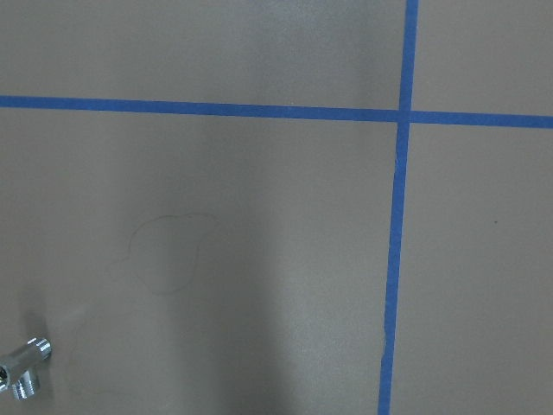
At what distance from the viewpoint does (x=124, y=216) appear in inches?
13.76

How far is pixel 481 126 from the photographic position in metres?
0.330

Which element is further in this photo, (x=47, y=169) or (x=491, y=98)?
(x=47, y=169)

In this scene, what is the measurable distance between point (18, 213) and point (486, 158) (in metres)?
0.408

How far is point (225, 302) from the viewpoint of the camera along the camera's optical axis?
35.0 cm

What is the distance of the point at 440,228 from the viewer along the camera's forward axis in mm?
337

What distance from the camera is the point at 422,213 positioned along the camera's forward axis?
1.105ft

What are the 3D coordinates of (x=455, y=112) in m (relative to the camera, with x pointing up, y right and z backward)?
(0.078, 0.148, -0.330)

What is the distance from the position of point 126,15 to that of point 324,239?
0.838ft

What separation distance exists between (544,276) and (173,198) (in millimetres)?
323

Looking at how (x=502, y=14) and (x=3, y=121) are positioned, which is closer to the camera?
(x=502, y=14)

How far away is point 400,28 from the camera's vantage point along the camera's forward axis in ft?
1.078

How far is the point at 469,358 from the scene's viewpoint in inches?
13.48

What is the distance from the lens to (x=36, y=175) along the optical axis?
0.351 metres

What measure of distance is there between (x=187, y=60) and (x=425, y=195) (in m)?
0.232

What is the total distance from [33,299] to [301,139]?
0.279 meters

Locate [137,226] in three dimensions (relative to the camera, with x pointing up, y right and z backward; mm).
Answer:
(-18, -122, -349)

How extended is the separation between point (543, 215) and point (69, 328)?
0.423 metres

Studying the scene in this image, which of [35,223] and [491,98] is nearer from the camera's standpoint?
[491,98]

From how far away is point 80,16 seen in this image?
1.117ft

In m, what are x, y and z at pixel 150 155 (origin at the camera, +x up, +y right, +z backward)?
(0.044, -0.109, -0.345)
